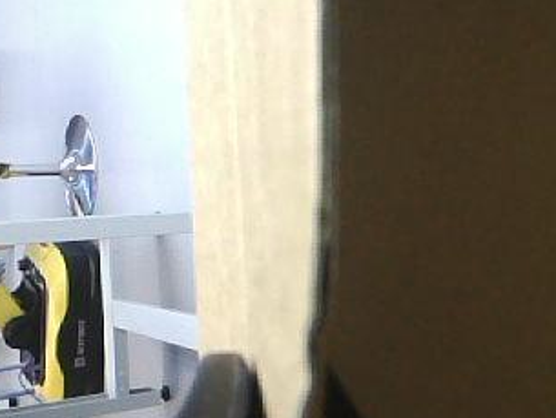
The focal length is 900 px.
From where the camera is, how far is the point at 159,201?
2.478 metres

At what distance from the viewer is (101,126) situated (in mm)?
2802

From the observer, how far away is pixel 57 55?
309.7 centimetres

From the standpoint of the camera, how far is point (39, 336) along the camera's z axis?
2592 mm

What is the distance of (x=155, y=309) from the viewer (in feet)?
7.115

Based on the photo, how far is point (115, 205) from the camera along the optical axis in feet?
8.967

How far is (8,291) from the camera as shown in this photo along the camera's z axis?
2574 mm

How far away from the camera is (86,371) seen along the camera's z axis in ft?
8.299
